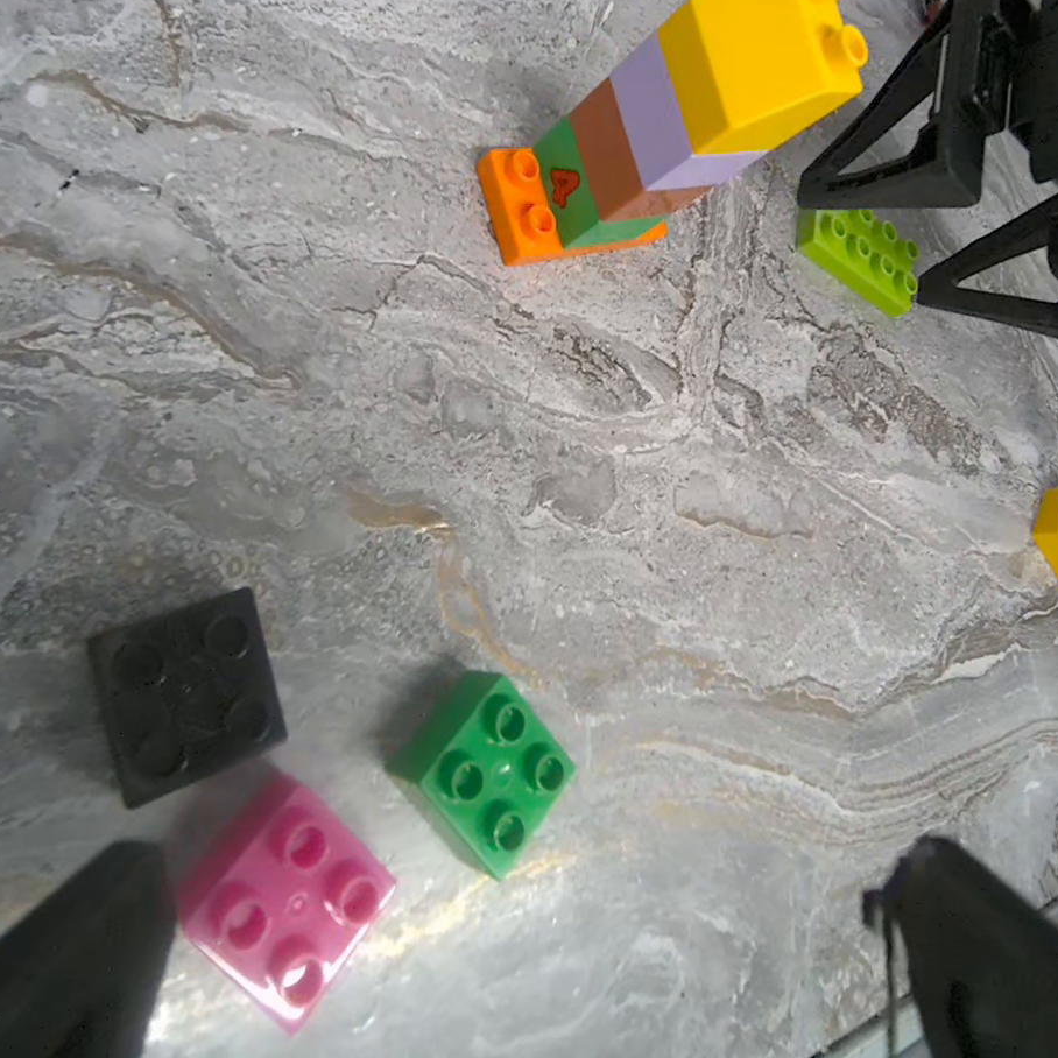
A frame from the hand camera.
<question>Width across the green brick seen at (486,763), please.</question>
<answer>Around 37 millimeters across.</answer>
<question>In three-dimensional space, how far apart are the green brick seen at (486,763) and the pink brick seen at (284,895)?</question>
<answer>Somewhere around 50 millimeters.</answer>
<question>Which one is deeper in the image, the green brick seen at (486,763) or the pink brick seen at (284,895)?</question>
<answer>The green brick is farther.</answer>
